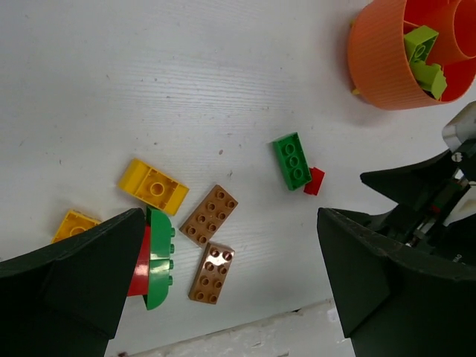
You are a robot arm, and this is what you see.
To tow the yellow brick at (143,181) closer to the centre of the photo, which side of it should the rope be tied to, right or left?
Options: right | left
right
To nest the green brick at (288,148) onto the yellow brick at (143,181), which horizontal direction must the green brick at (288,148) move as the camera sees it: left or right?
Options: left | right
left
